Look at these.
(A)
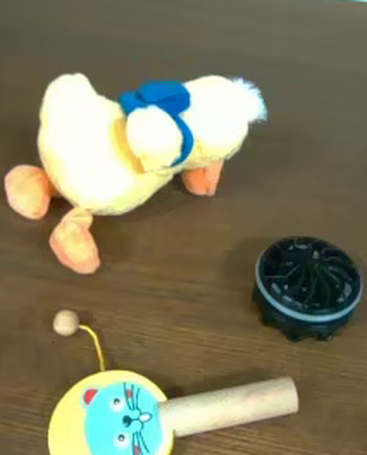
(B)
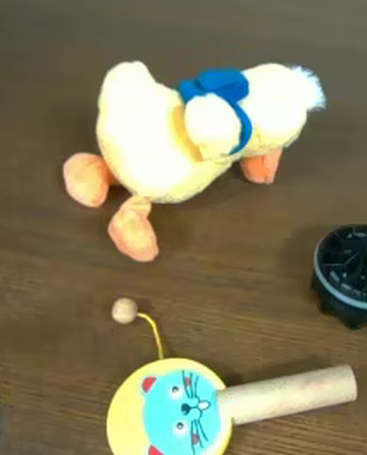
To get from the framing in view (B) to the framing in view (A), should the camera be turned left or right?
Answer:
Right.
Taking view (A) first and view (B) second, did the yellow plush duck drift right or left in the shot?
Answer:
Right.
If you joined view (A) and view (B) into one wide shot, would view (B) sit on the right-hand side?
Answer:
No.
